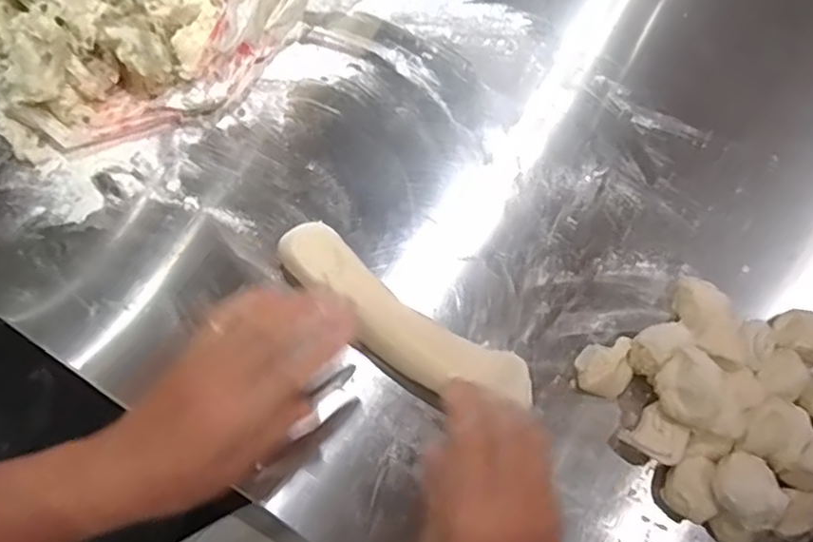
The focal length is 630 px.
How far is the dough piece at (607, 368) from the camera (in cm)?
46.1
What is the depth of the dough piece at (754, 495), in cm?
40.9
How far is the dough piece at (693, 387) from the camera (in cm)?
43.4
